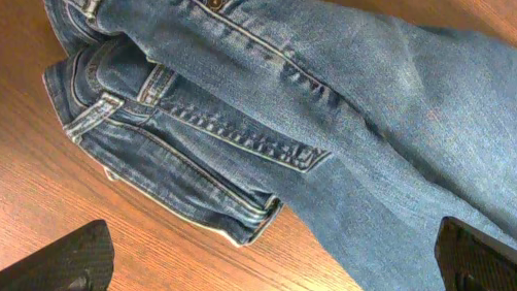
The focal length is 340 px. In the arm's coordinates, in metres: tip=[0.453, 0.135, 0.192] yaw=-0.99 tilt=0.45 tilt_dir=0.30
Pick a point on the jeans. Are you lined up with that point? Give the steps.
Jeans: at (251, 97)
Going straight down, the gripper lands at: (249, 163)
Offset right in the picture ≈ 0.001 m
Offset up in the picture ≈ 0.044 m
Picture right, in the arm's axes = (cos(yaw), sin(yaw)) = (cos(-0.99), sin(-0.99)) = (0.549, -0.836)
Picture up, in the arm's axes = (-sin(yaw), cos(yaw)) = (0.836, 0.549)
Move = offset right · picture right + offset up · picture up = 0.001 · (0.549, -0.836) + 0.044 · (0.836, 0.549) = (0.037, 0.023) m
Goal = tip + move = (0.453, 0.135) + (0.037, 0.023) = (0.490, 0.158) m
Length of the move = √(0.037² + 0.023²) = 0.044 m
Lined up (within 0.02 m)? 0.044 ≥ 0.02, so no
